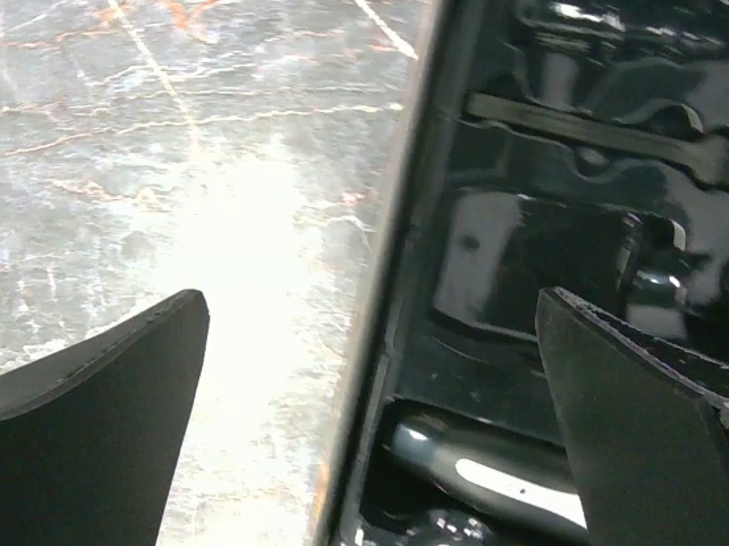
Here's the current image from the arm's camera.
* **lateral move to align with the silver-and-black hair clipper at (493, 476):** 1.5 inches to the right
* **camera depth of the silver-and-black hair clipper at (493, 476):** 7.2 inches
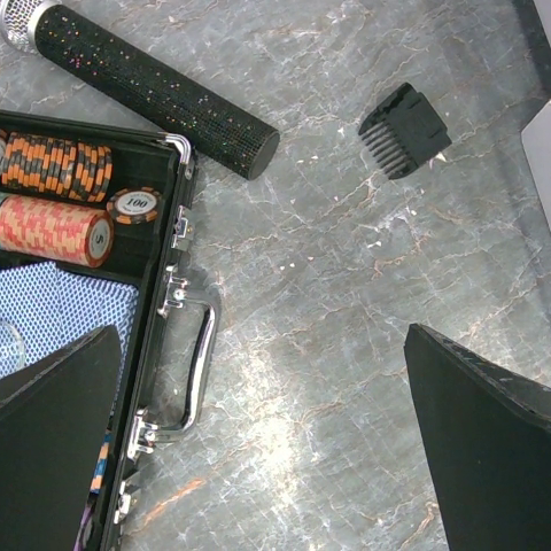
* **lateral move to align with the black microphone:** 2.9 inches to the left
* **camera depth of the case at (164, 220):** 12.6 inches
